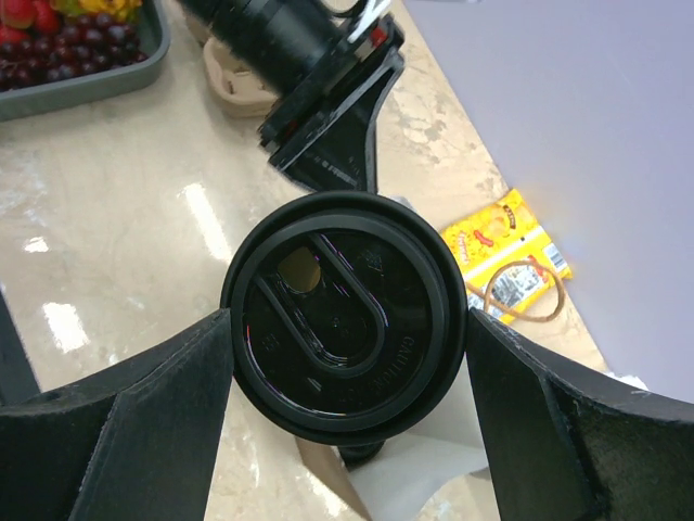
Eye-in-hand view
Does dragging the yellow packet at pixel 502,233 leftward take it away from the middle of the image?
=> no
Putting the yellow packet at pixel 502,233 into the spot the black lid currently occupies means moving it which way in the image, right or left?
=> left
